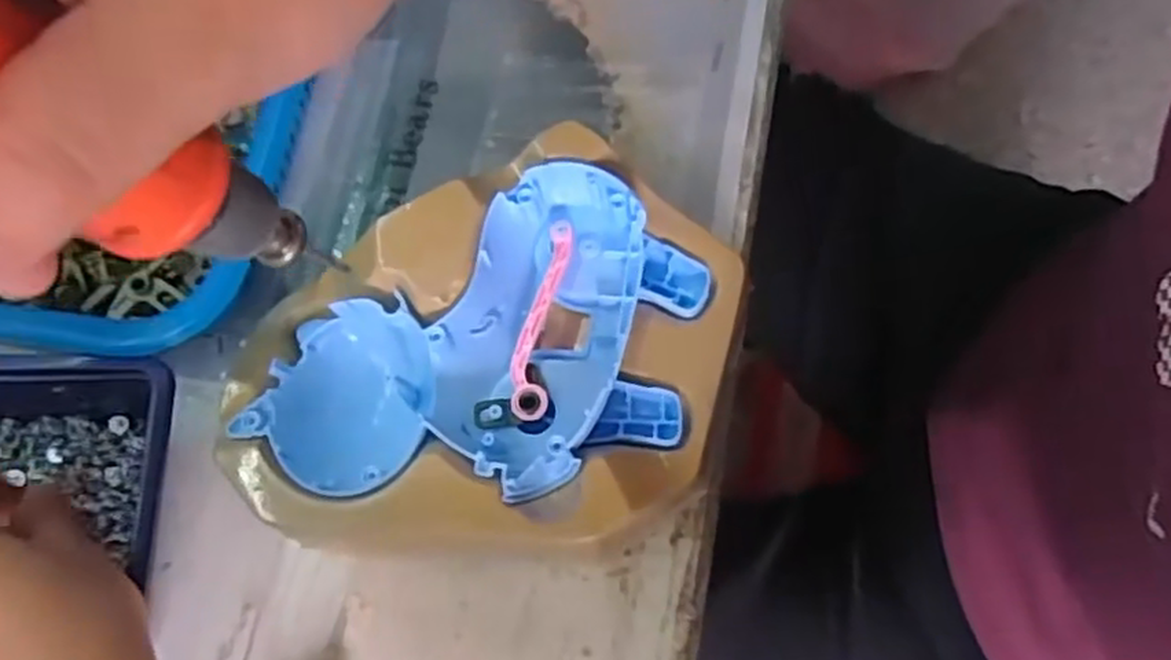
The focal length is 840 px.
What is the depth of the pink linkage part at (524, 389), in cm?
32.3
